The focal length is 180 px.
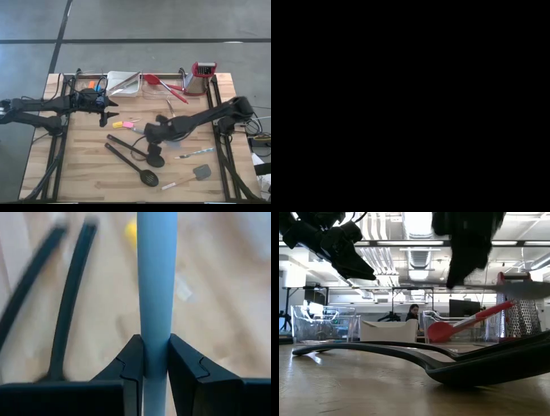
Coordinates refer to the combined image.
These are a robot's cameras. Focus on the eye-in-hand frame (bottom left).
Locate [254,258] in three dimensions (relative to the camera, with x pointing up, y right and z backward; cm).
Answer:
(9.5, 20.6, -30.8)

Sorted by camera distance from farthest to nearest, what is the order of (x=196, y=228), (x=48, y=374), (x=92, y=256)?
(x=196, y=228)
(x=92, y=256)
(x=48, y=374)

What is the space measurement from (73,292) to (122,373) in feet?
0.699

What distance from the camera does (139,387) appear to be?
0.064 metres

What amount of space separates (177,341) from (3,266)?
0.307 metres

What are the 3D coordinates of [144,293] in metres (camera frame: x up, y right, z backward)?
(0.009, 0.004, -0.082)

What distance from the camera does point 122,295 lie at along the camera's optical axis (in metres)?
0.280

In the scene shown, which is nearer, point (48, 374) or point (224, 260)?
point (48, 374)

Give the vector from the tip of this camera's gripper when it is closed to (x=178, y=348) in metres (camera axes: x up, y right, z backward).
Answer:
(0.002, 0.007, 0.025)

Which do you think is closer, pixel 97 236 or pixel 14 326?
pixel 14 326

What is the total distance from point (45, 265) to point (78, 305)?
86 millimetres

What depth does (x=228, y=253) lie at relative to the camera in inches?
12.16

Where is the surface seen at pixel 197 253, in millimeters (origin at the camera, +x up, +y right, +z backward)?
(102, 105, -306)

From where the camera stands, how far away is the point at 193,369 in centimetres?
6.6

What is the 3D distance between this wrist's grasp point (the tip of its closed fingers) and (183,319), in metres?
0.176

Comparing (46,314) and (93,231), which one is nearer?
(46,314)

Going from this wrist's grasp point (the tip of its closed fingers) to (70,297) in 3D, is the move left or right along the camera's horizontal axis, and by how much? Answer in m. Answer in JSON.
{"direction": "left", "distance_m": 0.101}

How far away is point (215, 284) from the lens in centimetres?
29.2

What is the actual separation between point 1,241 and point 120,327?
237mm

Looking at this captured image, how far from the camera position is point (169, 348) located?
0.091 metres

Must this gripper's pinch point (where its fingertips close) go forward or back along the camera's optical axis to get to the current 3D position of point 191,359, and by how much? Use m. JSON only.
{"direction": "back", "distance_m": 0.035}

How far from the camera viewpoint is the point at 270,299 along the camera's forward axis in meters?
0.290

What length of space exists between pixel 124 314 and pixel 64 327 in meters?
0.084

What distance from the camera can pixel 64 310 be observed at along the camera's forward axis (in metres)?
0.246

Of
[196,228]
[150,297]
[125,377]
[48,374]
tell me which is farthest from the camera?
[196,228]

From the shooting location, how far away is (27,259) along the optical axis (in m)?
0.288

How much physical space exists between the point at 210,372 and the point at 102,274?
9.91 inches
